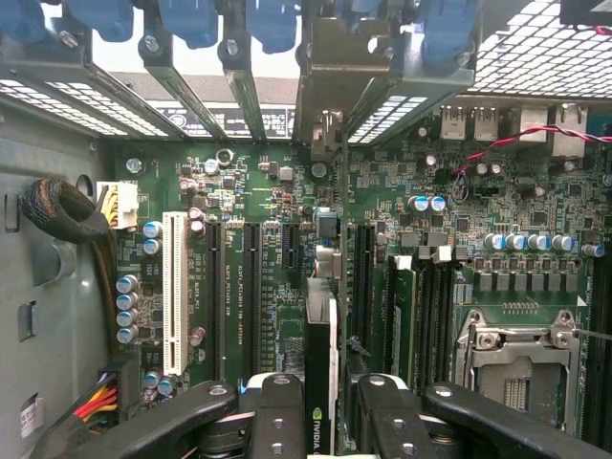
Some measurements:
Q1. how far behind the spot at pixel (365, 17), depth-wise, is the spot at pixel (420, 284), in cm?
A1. 12.1 cm

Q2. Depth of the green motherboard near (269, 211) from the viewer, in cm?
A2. 20.9 cm

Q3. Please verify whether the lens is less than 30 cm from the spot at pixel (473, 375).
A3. Yes

